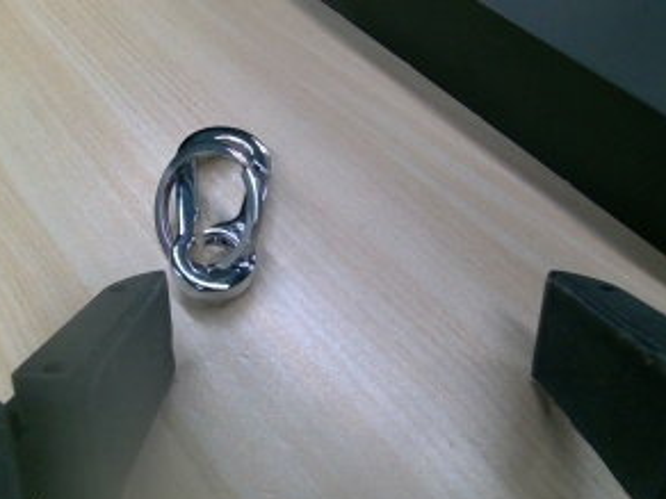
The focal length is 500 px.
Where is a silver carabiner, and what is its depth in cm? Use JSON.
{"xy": [217, 281], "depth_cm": 10.6}
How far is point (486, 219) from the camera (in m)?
0.12
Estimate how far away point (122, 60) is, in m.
0.15
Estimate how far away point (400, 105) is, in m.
0.14
